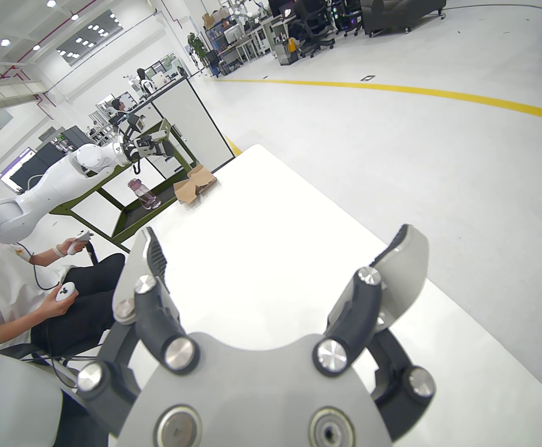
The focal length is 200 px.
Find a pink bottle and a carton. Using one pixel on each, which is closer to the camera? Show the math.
Pink bottle: pixel (144, 194), depth ≈ 108.9 cm
Carton: pixel (195, 183), depth ≈ 67.2 cm
Depths: 67.2 < 108.9
Closer: carton
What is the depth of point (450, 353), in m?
0.20
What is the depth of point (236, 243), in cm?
47.3
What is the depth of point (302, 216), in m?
0.43
